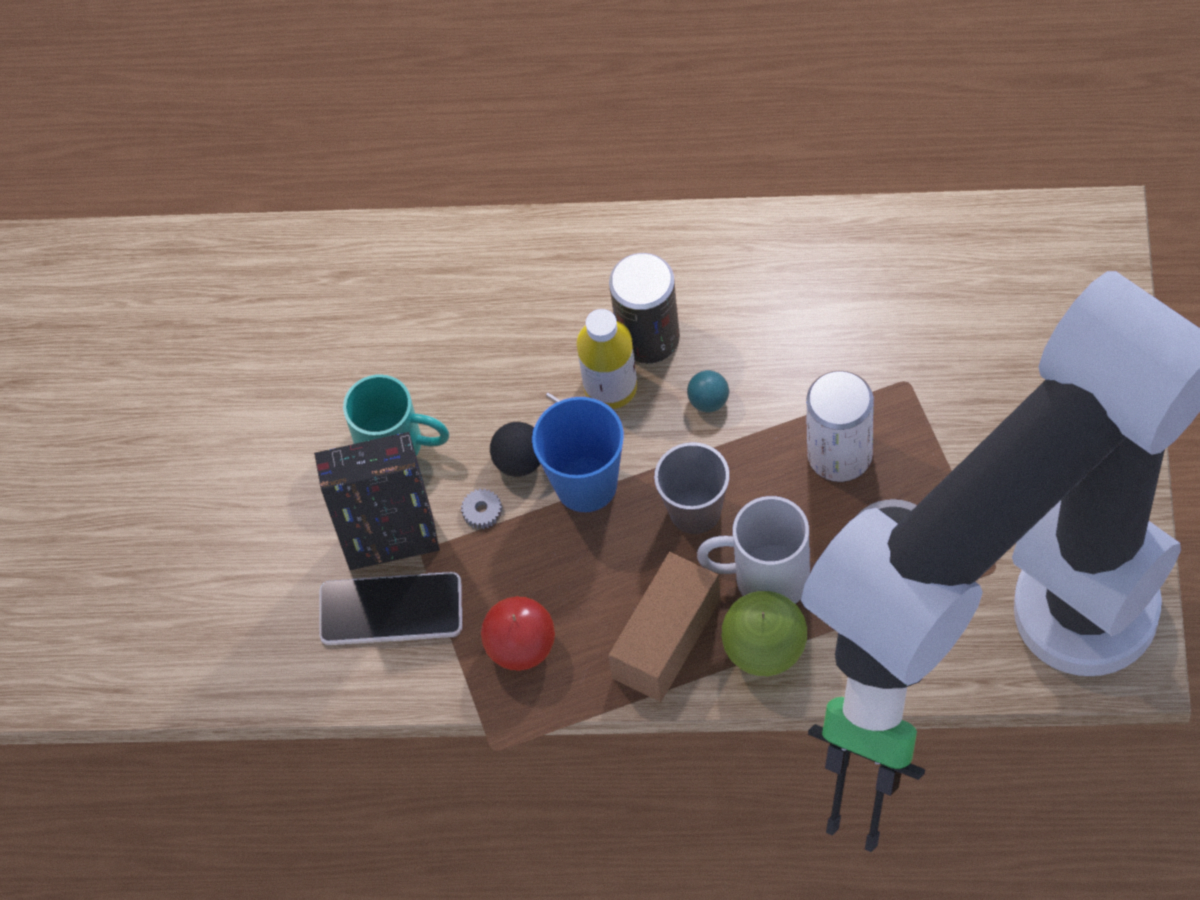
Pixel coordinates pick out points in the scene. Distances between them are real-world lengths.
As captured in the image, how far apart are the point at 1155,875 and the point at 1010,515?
114.7 centimetres

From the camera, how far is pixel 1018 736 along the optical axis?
3581 mm

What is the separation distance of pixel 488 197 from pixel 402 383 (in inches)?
41.80

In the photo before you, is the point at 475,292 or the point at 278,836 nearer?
the point at 475,292

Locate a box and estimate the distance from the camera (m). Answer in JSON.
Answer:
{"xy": [377, 500], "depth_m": 2.851}

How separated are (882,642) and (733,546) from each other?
1.184 feet

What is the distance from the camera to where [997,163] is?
3961 millimetres

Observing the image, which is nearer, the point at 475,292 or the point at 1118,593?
the point at 1118,593

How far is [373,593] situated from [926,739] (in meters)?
0.920

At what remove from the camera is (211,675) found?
2930 millimetres

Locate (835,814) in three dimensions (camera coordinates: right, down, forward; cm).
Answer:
(21.6, 33.4, 268.6)

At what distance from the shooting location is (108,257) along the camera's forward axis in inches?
124.67

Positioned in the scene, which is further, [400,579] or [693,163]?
[693,163]

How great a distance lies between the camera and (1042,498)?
8.113ft

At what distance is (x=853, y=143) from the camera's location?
157.20 inches

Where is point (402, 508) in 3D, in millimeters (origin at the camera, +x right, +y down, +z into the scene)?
(-194, 57, 2877)

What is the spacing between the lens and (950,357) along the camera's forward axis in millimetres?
3033

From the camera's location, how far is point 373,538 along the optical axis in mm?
2920
